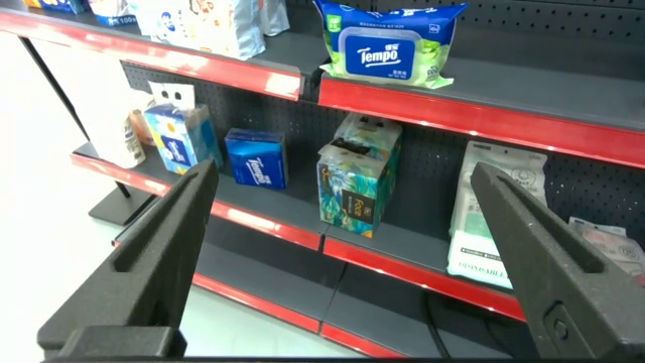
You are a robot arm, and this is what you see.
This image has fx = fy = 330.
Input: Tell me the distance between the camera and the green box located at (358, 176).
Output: About 64.7 cm
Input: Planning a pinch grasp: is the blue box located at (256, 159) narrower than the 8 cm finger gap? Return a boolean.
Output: False
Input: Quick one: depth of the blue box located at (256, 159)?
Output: About 82.3 cm
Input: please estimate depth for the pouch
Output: About 68.6 cm
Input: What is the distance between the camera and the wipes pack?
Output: About 43.6 cm
